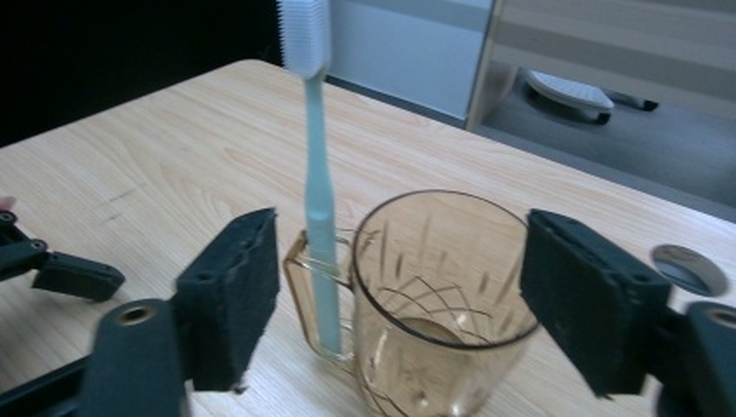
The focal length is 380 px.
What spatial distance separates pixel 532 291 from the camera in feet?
0.310

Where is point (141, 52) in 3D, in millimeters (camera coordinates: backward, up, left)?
(-1267, 525, 764)

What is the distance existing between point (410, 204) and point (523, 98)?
2058mm

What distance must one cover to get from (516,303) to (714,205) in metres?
1.701

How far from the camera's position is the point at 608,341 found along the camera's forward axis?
0.227 feet

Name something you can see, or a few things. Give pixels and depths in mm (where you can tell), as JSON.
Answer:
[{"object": "pale blue toothbrush", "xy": [318, 218], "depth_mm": 152}, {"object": "brown see-through cup", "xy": [443, 296]}]

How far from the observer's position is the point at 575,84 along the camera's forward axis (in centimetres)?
187.1

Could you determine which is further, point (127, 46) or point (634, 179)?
point (634, 179)

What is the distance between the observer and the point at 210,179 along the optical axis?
331 millimetres

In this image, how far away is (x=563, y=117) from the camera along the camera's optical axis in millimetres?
1844

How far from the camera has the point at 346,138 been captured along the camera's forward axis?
398 mm

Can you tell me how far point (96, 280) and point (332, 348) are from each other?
0.493 ft

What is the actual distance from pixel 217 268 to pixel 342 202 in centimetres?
25.3

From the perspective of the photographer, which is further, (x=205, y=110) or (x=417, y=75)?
(x=417, y=75)

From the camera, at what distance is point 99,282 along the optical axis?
227 mm

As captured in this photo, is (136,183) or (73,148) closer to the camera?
(136,183)

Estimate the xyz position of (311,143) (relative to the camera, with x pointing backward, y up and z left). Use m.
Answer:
(-0.140, 0.024, 0.021)

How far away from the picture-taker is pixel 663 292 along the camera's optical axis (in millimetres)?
64
